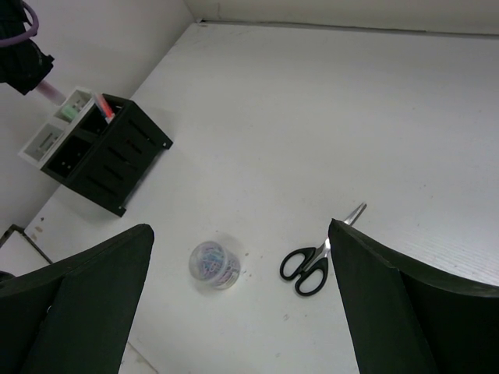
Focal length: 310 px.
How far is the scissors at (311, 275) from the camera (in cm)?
41.8
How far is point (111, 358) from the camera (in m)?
0.105
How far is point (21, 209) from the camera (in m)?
0.721
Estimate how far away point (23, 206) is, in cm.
72.1
